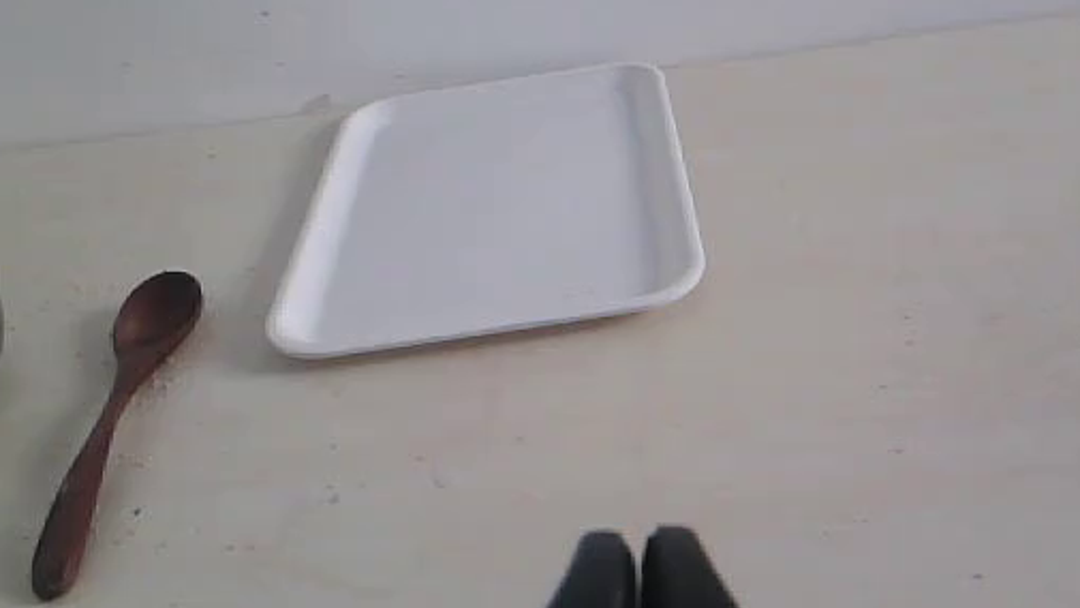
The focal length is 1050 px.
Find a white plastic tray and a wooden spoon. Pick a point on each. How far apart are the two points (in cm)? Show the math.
White plastic tray: at (503, 206), depth ~ 54.3 cm
Wooden spoon: at (161, 309), depth ~ 49.1 cm
Gap in the image plane ~ 16.0 cm
Depth gap = 54.3 - 49.1 = 5.2 cm
Total distance = sqrt(gap in the image plane**2 + depth gap**2) = sqrt(16.0**2 + 5.2**2) = 16.8 cm
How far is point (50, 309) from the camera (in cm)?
52.0
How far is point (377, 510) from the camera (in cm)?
38.0
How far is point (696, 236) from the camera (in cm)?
47.8
